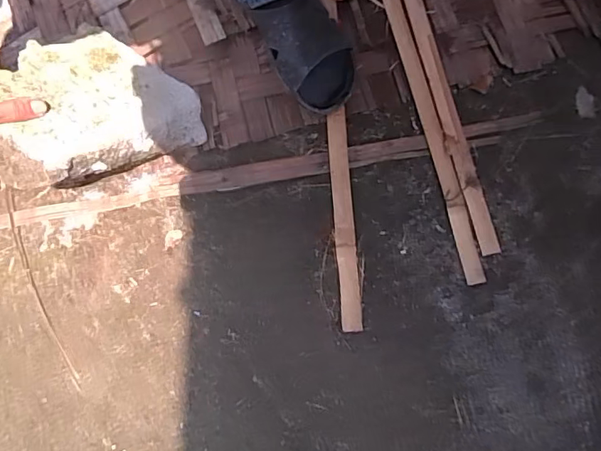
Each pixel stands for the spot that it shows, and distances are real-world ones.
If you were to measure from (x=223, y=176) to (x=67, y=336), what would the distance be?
0.280 metres

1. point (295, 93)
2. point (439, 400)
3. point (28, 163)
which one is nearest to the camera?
point (28, 163)

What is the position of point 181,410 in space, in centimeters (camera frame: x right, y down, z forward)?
(-14.2, 21.7, 59.5)

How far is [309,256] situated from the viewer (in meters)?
0.650

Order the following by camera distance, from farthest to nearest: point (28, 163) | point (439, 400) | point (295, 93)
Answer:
point (295, 93)
point (439, 400)
point (28, 163)

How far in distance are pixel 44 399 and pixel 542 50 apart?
802mm

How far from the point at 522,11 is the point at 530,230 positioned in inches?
12.95

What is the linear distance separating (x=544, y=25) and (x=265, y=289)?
1.813 feet

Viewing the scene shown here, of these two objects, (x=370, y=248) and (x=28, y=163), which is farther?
(x=370, y=248)

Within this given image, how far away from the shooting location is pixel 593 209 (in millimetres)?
688

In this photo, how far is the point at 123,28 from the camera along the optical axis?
69.3 centimetres

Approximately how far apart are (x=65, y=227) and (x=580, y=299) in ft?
2.146

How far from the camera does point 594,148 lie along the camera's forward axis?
706 millimetres

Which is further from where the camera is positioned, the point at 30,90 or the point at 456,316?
the point at 456,316

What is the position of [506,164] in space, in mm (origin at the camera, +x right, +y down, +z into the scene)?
(272, -82, 692)

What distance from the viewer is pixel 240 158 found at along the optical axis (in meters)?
0.679

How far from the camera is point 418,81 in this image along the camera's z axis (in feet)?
2.327

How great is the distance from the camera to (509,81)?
0.718 metres

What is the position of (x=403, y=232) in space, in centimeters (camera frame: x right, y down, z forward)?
(13.1, 0.8, 66.6)

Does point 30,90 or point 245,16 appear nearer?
point 30,90

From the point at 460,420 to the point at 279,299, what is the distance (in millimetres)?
252

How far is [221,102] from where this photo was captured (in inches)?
27.01

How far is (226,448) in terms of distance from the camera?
0.587 meters
